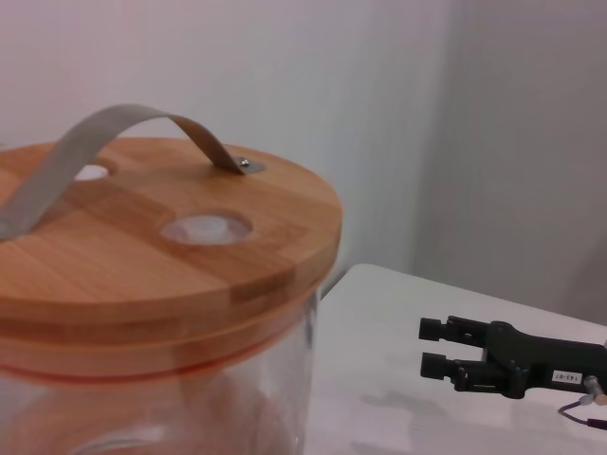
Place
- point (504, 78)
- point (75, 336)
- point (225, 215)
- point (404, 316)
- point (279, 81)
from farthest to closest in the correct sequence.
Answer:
point (504, 78) → point (404, 316) → point (279, 81) → point (225, 215) → point (75, 336)

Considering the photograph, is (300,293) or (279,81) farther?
(279,81)

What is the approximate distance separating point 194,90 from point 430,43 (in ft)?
1.931

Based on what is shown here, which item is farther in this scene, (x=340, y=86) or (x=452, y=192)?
(x=452, y=192)

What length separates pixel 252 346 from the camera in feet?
0.596

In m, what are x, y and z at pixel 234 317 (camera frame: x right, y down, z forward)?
(-0.018, 0.024, 0.164)

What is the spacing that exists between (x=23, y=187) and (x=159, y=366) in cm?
7.8

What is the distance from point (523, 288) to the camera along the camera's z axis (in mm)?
1152

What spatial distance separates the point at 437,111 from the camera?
1.019 metres

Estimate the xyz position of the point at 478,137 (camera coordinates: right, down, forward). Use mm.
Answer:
(324, -169, 1045)

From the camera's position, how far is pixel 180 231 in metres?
0.189

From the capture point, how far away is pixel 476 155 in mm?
1059

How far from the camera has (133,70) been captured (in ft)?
1.177

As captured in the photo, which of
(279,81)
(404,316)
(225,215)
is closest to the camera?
(225,215)

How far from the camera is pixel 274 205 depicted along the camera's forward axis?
0.214 metres

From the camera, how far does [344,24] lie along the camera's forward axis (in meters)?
0.606

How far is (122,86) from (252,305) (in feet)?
0.780

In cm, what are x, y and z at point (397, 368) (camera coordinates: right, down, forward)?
(10.9, 14.9, 63.2)

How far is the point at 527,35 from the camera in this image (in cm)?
95.7

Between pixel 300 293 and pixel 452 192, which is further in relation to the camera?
pixel 452 192

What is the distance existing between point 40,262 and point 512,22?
38.04 inches

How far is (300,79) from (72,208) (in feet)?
1.248

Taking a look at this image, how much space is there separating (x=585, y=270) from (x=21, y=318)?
1.121 m
